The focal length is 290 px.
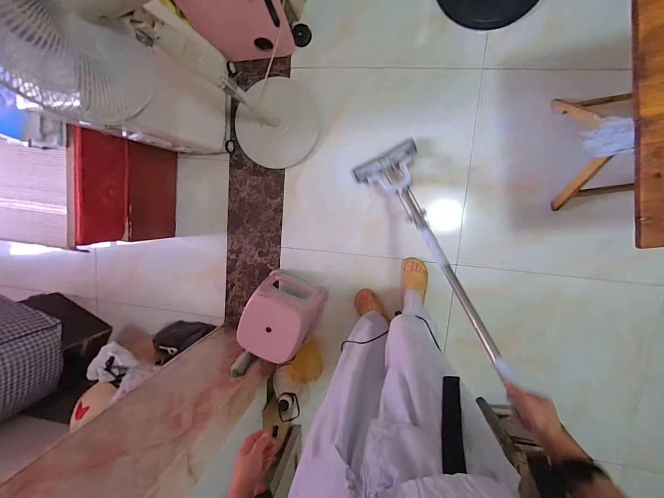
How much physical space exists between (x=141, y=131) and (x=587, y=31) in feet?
5.653

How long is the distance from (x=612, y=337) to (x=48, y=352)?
252.7cm

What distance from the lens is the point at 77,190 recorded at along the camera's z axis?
104.5 centimetres

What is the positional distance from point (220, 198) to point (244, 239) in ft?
1.211

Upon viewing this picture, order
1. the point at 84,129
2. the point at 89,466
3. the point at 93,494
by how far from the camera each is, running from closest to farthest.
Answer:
the point at 93,494
the point at 89,466
the point at 84,129

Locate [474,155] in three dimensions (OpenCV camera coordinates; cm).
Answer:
(60.4, -39.5, 123.5)

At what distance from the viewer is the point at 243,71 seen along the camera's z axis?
4.351 feet

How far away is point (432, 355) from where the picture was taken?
675mm

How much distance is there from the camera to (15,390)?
4.154 feet

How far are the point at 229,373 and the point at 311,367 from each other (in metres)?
0.373

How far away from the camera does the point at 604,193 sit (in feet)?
3.637

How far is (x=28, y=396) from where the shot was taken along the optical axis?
132.8cm

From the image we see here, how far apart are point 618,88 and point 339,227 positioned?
1.152 metres

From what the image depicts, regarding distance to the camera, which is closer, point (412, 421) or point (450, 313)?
point (412, 421)

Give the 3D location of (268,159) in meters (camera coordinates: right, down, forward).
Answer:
(-0.292, -0.415, 1.345)

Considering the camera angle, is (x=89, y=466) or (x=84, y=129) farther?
(x=84, y=129)

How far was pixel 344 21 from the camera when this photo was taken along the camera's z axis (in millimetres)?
1279

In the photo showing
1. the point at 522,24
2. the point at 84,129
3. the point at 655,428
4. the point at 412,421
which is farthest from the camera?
the point at 655,428

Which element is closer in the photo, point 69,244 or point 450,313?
point 69,244

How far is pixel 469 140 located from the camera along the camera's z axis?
1.224 meters

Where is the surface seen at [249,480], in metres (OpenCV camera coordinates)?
(-0.156, 0.434, 0.547)

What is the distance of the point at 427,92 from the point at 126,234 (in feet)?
4.739

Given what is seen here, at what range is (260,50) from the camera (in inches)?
49.92
